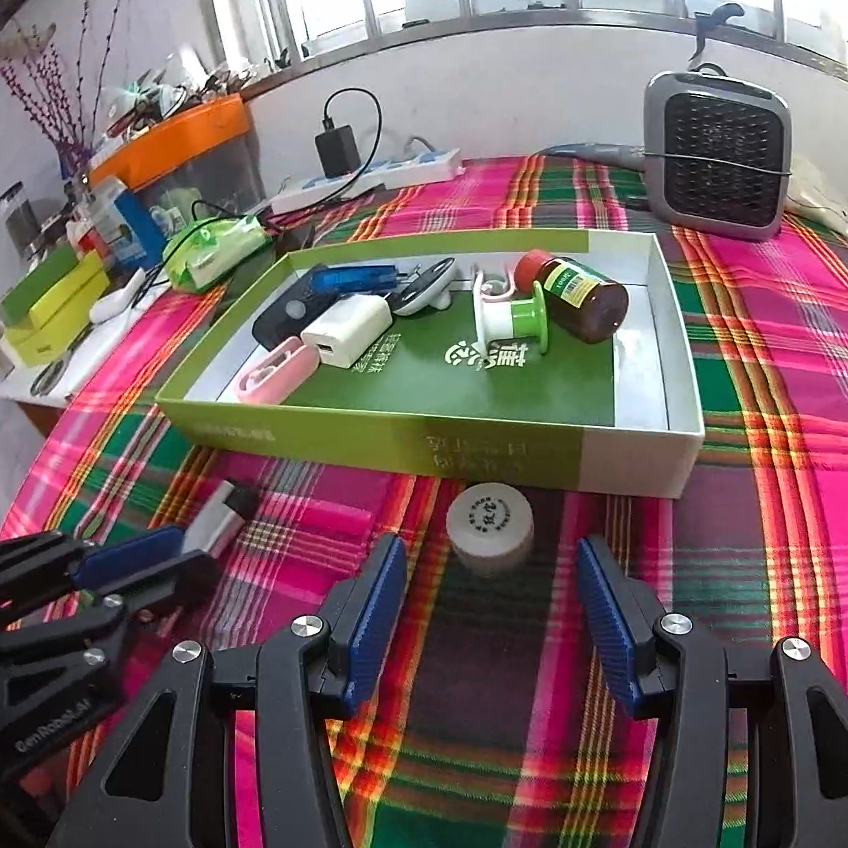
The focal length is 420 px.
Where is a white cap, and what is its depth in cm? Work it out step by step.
Location: (488, 517)
Opposite edges: (489, 483), (489, 574)
Size in the image = 574 - 483 = 91 px
Actual size ≈ 2.8 cm
Distance from the camera = focal length * actual size / size in the image = 420 * 2.8 / 91 = 12.9 cm
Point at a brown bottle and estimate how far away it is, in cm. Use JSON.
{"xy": [587, 303], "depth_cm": 17.3}
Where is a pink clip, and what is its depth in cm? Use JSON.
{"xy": [289, 365], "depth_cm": 19.0}
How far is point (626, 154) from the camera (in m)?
0.381
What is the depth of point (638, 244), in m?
0.203
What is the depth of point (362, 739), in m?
0.098
